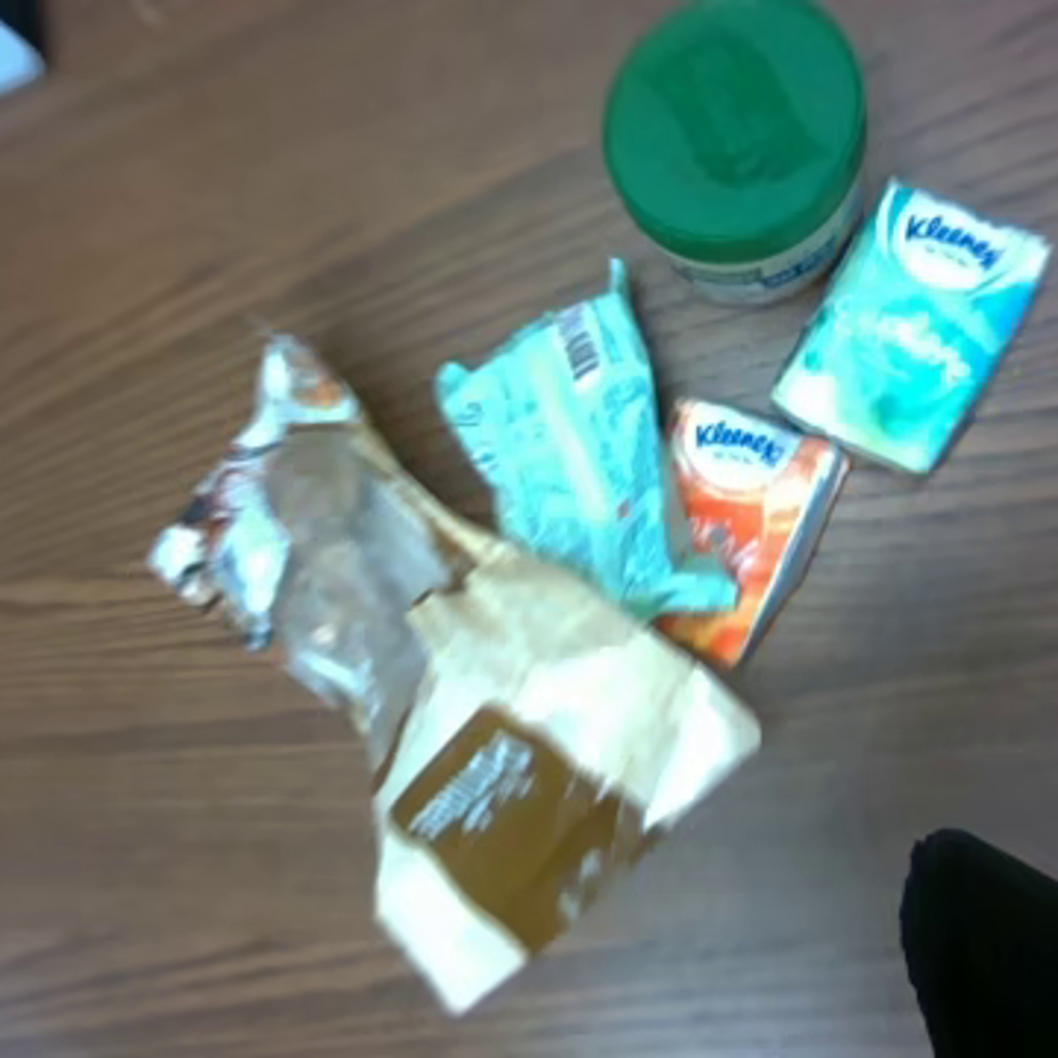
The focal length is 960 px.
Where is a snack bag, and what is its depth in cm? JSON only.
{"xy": [553, 733], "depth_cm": 27.8}
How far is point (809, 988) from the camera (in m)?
0.315
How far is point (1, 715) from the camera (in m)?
0.453
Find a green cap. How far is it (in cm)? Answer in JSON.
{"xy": [736, 92], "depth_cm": 24.3}
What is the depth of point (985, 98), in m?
0.295
